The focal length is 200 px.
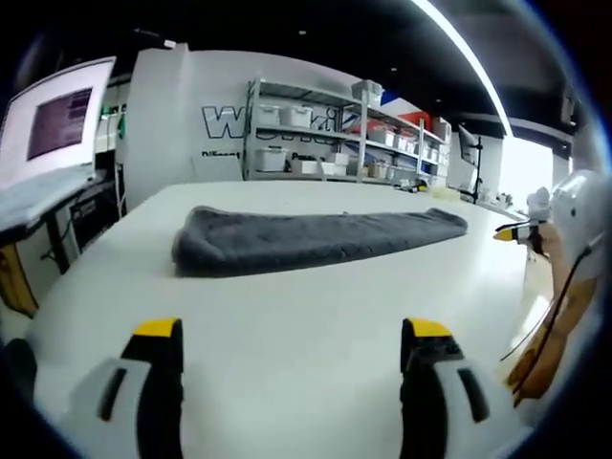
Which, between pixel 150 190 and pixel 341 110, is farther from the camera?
pixel 341 110

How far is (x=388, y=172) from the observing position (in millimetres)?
3177

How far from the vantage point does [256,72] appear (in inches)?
84.07

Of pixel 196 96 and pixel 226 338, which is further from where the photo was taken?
pixel 196 96

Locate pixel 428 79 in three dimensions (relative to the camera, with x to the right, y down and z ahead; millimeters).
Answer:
(2606, -3039, 2605)

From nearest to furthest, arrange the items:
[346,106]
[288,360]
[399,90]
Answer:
[288,360] < [346,106] < [399,90]

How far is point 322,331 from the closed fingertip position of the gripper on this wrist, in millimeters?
62

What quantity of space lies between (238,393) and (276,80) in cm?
284.0

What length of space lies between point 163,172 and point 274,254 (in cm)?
259.0

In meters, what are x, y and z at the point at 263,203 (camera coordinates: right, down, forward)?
(-0.118, -0.079, 0.613)

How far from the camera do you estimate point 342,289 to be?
22.6 cm

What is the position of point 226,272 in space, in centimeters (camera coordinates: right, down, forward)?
(-9.5, 5.5, 23.7)

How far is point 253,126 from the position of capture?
89.84 inches

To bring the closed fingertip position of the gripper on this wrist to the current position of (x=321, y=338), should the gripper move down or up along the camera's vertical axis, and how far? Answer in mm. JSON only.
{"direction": "down", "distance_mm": 45}

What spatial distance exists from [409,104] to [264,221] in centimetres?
504.5

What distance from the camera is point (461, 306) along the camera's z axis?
0.179 metres

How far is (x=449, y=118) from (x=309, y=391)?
6.473 m

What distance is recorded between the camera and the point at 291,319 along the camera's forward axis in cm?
17.5

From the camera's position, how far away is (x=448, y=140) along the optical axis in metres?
3.932

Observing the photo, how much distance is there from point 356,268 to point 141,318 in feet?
0.905

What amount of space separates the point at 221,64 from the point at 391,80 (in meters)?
3.170

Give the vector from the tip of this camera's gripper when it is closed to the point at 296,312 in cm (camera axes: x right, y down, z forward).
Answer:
(-0.2, 3.2, 6.3)

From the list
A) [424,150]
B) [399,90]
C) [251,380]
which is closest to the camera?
[251,380]

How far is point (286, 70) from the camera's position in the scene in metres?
2.292

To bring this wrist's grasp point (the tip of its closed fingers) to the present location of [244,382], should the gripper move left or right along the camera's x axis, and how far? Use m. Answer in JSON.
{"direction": "left", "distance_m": 0.038}

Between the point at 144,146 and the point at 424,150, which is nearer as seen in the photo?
the point at 144,146

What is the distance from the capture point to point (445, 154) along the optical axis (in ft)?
13.541
